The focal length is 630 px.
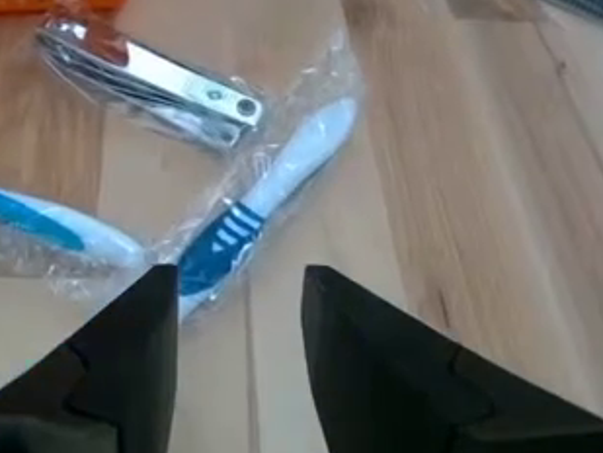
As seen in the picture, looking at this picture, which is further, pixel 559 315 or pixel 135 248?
pixel 559 315

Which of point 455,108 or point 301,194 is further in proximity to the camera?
point 455,108

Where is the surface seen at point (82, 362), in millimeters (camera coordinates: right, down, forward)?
(-24, 15, 67)

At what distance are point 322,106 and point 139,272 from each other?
0.287 feet

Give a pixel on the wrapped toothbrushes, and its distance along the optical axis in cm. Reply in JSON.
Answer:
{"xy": [270, 200], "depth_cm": 18.3}

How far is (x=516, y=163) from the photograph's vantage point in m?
0.22

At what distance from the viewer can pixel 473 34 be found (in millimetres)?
250

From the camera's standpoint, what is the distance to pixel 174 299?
3.55 inches

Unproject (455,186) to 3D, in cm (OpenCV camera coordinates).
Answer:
(4.6, -1.3, 20.7)

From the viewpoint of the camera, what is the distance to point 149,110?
0.20 metres

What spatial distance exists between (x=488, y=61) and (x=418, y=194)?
0.07 meters

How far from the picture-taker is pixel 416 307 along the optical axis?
0.593ft

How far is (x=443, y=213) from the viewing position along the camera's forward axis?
0.657 ft

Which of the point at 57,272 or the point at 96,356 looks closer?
the point at 96,356

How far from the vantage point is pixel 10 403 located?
0.06 m

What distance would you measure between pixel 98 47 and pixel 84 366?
0.519 feet

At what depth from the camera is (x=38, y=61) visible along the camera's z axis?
0.20 m
